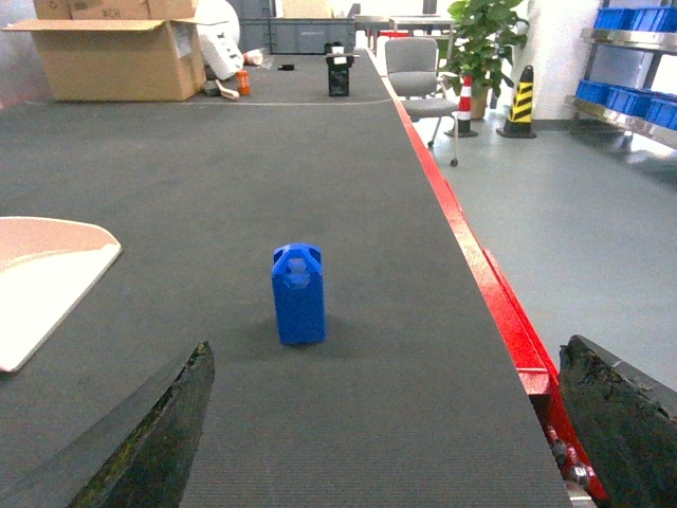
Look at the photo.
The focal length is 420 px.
1. Say which is more distant from the camera: the point at [237, 233] or the point at [244, 69].
Options: the point at [244, 69] | the point at [237, 233]
the point at [244, 69]
2. Roughly how far is the point at [361, 155] from the point at [285, 289] in the actual scene?
Options: 40.8cm | 64.3cm
64.3cm
3. Is the point at [138, 305] less than 90cm away from where the picture was taken?
Options: No | Yes
Yes
4. I want to know how far the point at [213, 57] is from the camera.
Options: 90.7cm | 183.3cm
183.3cm
5. The point at [213, 57] is how far from the point at [237, 233]?
Options: 1192.3cm | 601.3cm | 152.9cm | 303.2cm
152.9cm
6. Give the depth of the point at [285, 289] relative to the camera.
Options: 299.4cm | 75.8cm | 150.7cm | 38.2cm
38.2cm
7. Measure how far the point at [244, 69] and the point at [138, 305] are from each other.
Options: 601.2cm | 207.8cm | 353.5cm
207.8cm
8. i need the depth for the point at [361, 155]
Options: 96.0cm | 43.8cm
96.0cm
